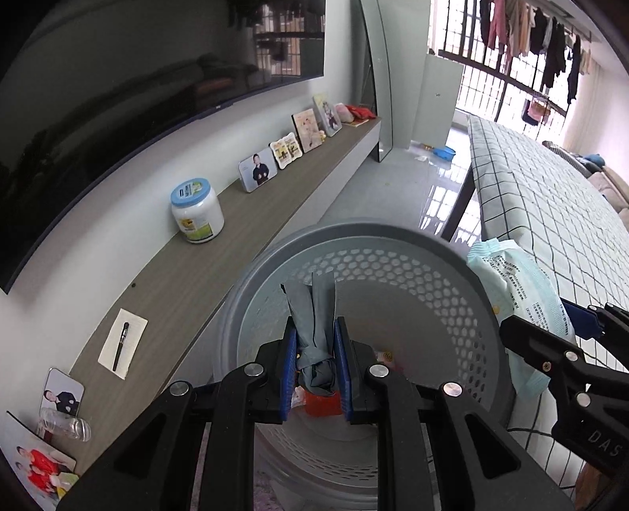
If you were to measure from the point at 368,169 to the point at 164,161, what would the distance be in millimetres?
1482

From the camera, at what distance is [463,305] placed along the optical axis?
22.8 cm

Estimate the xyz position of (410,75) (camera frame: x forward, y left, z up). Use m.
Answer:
(1.523, -0.803, 1.532)

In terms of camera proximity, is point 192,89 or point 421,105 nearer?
point 192,89

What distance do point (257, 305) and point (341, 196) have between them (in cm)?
134.0

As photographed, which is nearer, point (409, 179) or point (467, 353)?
point (467, 353)

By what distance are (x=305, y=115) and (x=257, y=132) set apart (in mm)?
269

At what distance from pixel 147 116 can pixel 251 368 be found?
59.4 cm

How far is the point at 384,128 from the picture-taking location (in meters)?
1.780

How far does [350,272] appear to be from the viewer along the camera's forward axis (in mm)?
293

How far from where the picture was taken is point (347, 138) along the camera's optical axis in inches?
47.13

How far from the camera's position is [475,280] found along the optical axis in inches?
8.20

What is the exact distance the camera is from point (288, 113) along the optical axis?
101.8cm

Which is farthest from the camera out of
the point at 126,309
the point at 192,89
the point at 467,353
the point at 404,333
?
the point at 126,309

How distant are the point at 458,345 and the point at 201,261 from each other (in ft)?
2.084

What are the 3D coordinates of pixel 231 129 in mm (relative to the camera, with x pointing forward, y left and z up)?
(756, 298, 456)

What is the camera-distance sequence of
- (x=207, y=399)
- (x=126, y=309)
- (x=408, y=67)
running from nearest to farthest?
(x=207, y=399) → (x=126, y=309) → (x=408, y=67)

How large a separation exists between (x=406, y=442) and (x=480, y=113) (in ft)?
13.793

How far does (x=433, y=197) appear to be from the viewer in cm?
154.5

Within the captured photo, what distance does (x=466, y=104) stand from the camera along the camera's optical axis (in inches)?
103.15

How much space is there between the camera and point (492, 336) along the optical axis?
0.179 meters

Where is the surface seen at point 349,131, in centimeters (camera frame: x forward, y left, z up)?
(127.7, -20.4, 72.4)

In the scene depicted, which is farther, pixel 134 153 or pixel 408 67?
pixel 408 67
